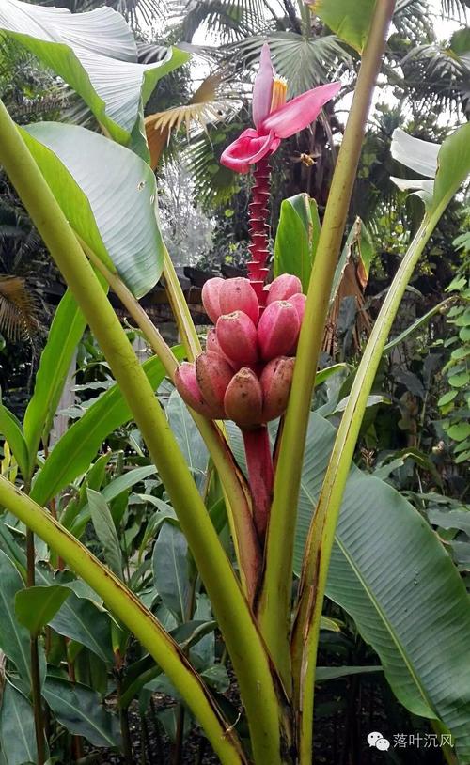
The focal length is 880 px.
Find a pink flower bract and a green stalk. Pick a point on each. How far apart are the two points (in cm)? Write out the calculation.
Pink flower bract: pixel (274, 118), depth ≈ 75.0 cm
Green stalk: pixel (334, 500), depth ≈ 74.7 cm
Offset in the image plane ≈ 32.7 cm
Depth offset = 75.0 - 74.7 = 0.3 cm
Distance = √(offset in the image plane² + depth offset²) = √(32.7² + 0.3²) = 32.7 cm
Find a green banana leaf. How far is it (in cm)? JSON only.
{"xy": [103, 197], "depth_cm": 88.5}
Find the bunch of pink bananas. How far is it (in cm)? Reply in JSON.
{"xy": [245, 351], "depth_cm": 72.2}
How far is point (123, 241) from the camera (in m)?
0.85
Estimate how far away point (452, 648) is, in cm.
83.2
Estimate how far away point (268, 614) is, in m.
0.71
